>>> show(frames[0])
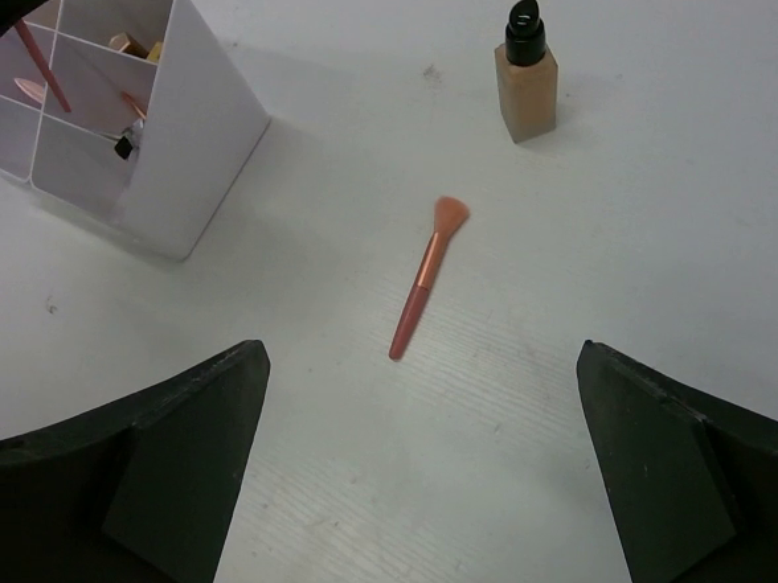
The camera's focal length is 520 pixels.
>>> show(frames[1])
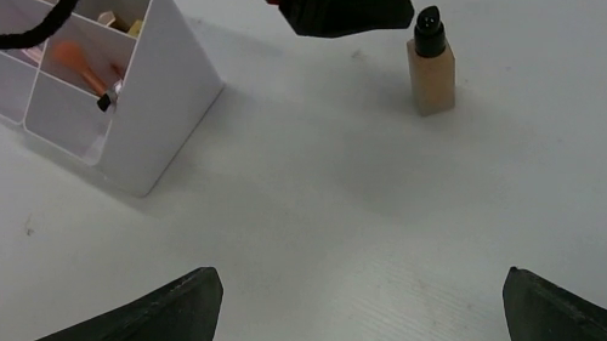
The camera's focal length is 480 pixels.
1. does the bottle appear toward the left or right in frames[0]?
Right.
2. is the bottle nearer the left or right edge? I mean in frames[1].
Right.
